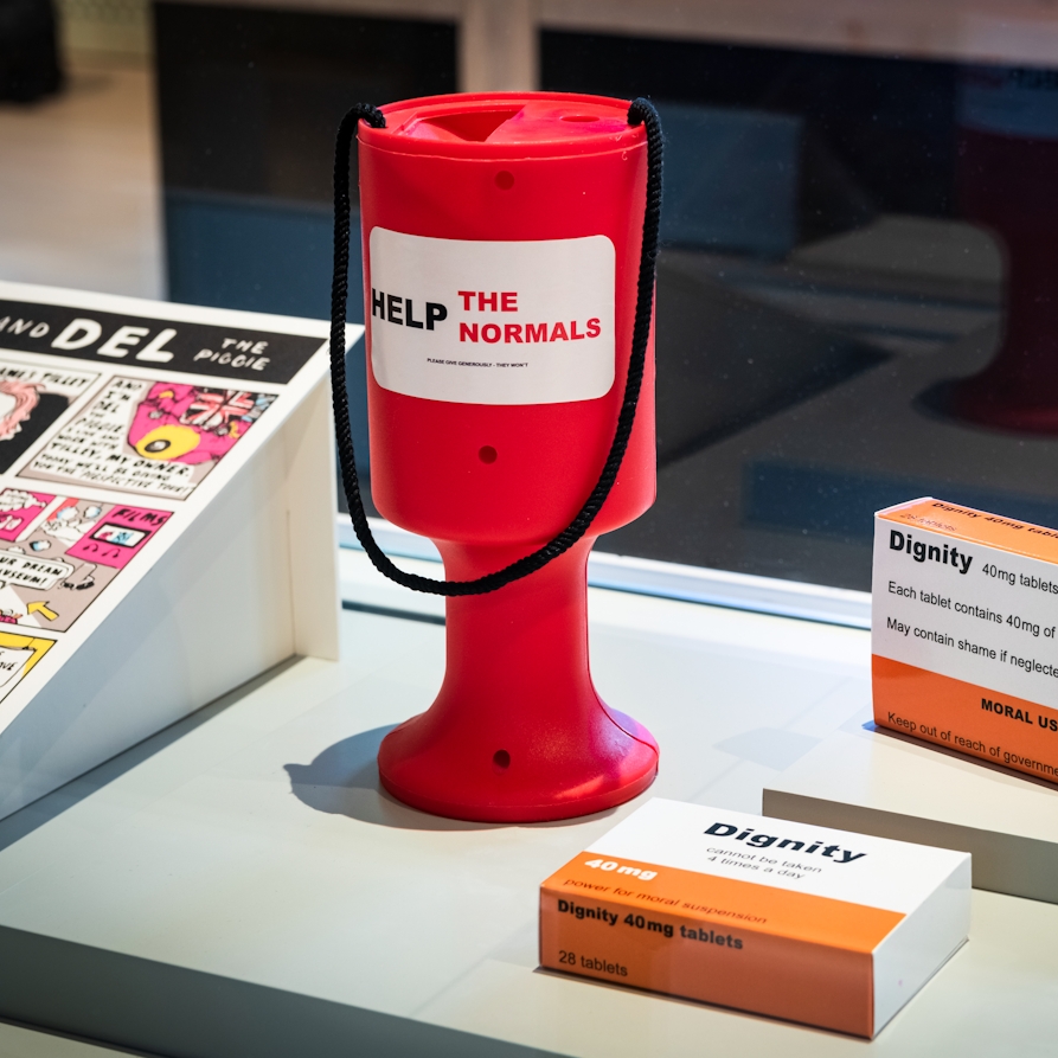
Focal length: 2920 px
Q: distance from camera to the orange and white pill box at x=757, y=914 in mm? Use a full sentence.
A: Measured from the camera, the orange and white pill box at x=757, y=914 is 913mm away.
Q: please estimate depth for the grey display riser at x=1057, y=858
In mm, please. Use a full sentence.
A: The z-distance from the camera to the grey display riser at x=1057, y=858 is 973mm.
